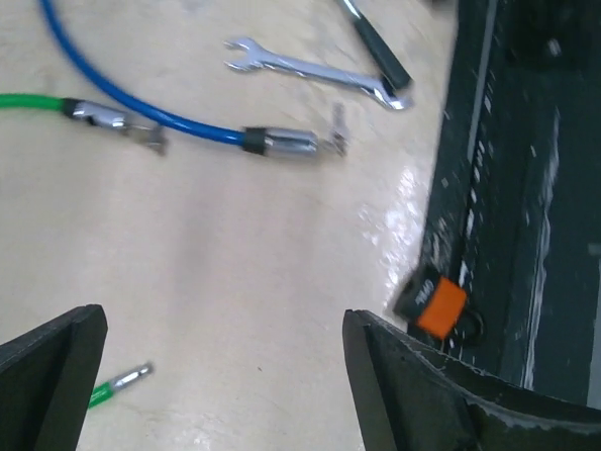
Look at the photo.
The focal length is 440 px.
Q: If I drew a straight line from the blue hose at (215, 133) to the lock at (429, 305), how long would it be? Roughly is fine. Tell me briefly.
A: The distance is about 221 mm.
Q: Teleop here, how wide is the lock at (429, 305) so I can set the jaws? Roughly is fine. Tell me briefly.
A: 44 mm wide.
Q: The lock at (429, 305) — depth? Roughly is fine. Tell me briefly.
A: I'd say 336 mm.
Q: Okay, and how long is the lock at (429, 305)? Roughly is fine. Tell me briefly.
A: I make the lock at (429, 305) about 76 mm.
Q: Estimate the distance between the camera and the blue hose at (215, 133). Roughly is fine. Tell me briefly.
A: The depth is 365 mm.
